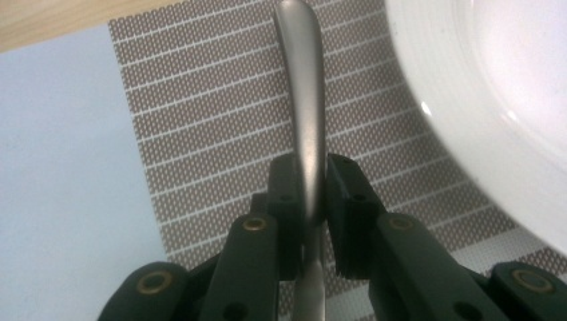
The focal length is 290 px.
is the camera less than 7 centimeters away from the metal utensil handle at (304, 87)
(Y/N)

N

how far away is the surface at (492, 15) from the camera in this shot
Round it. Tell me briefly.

I'd estimate 13 centimeters.

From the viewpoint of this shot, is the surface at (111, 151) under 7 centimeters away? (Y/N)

N

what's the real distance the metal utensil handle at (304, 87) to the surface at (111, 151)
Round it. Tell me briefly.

About 9 centimeters apart.

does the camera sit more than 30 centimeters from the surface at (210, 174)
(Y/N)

N

